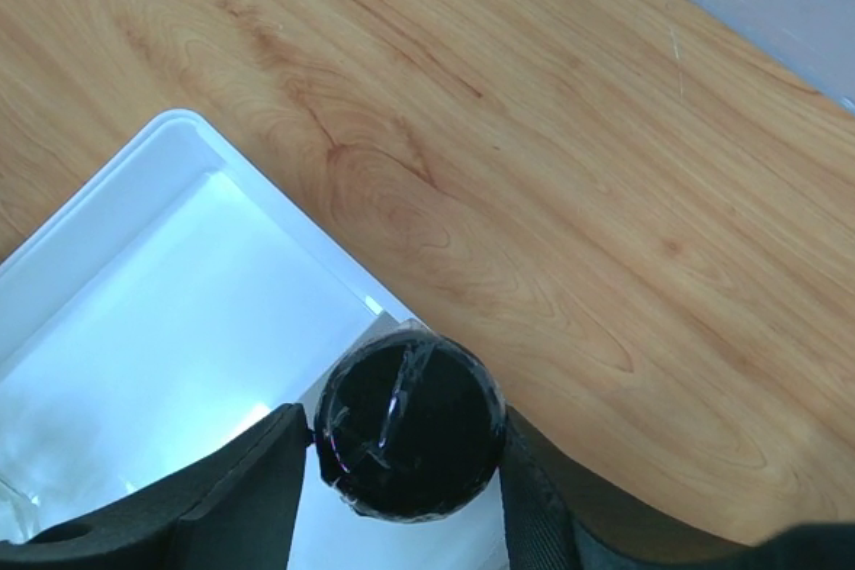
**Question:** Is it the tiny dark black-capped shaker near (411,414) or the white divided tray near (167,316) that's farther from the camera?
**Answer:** The white divided tray

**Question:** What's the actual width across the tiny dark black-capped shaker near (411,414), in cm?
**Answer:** Approx. 4.0 centimetres

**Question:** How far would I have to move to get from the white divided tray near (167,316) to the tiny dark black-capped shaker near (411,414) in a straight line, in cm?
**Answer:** Approx. 15.2 centimetres

